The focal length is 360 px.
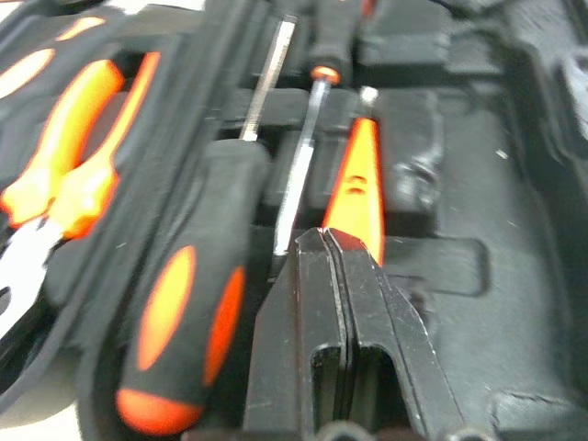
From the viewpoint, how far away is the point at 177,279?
0.094m

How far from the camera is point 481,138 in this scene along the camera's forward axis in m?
0.130

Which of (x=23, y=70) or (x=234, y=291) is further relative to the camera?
(x=23, y=70)

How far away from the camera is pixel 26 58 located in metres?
0.178

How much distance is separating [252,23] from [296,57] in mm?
35

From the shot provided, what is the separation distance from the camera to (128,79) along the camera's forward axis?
175 mm

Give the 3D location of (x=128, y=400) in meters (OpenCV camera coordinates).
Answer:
(-0.037, 0.040, 0.082)

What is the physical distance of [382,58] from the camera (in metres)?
0.146

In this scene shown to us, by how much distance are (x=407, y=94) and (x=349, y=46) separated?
0.038m

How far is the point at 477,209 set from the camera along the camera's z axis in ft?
0.383

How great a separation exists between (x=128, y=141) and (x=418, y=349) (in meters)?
0.120

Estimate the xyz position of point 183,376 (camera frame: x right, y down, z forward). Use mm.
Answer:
(-25, 36, 84)

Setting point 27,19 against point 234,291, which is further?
point 27,19

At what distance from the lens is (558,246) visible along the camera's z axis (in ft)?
0.343

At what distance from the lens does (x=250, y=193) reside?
11.1 centimetres

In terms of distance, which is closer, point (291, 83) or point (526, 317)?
point (526, 317)

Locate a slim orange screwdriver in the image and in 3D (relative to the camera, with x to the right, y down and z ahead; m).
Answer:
(360,184), at (0.021, -0.012, 0.113)

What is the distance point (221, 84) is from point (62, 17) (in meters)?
0.136
